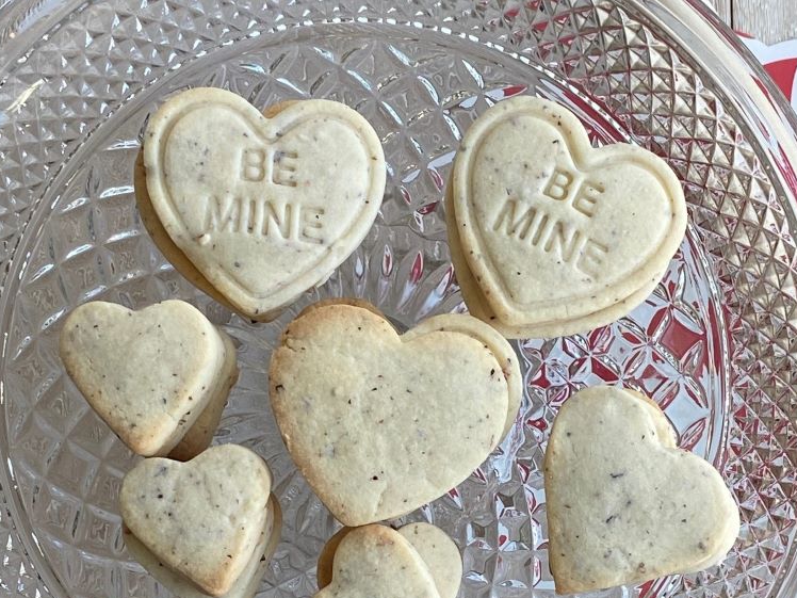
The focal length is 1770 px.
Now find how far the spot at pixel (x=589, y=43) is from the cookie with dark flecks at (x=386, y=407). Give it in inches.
5.3 in
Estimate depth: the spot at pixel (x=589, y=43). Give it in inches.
21.1 in
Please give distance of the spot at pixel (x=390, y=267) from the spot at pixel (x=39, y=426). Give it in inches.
4.6 in
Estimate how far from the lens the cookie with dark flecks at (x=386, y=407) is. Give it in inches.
19.4 in
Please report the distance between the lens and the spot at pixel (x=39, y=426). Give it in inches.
21.0 in
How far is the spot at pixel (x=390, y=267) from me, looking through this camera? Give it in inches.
21.3 in
